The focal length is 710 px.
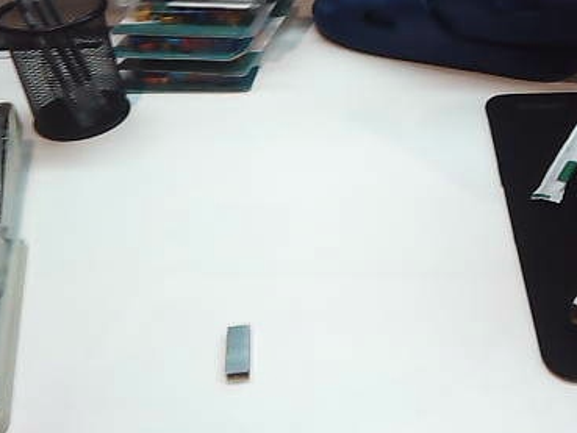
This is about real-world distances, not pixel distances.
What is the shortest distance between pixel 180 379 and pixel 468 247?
7.54 inches

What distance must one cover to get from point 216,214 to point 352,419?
0.191 m

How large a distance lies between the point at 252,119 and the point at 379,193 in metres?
0.150

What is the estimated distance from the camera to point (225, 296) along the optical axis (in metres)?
0.430

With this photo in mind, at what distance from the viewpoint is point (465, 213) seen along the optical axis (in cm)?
46.9

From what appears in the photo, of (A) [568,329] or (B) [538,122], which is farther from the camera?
(B) [538,122]

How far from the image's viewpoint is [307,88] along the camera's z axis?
62.5cm

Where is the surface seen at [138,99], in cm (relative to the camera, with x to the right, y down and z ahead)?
(-13.5, -10.6, 64.0)

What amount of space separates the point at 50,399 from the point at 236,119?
0.946 feet

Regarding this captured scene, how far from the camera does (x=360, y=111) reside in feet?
1.917

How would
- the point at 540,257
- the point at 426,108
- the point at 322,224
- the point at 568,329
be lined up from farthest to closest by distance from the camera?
the point at 426,108 → the point at 322,224 → the point at 540,257 → the point at 568,329

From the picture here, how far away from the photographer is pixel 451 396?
1.177 ft

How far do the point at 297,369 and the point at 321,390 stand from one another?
19 mm

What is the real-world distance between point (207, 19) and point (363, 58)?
0.149 m

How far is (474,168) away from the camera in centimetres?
50.7

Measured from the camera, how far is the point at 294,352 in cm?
39.1

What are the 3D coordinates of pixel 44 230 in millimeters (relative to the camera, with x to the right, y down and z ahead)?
(-170, 10, 501)

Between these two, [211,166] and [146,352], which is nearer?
[146,352]

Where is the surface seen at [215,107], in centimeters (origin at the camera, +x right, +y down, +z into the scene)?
(-6.4, -9.5, 61.6)

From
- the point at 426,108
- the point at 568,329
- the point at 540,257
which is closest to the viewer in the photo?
the point at 568,329

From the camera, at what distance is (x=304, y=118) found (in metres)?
0.586

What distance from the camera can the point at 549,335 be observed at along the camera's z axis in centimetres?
37.9
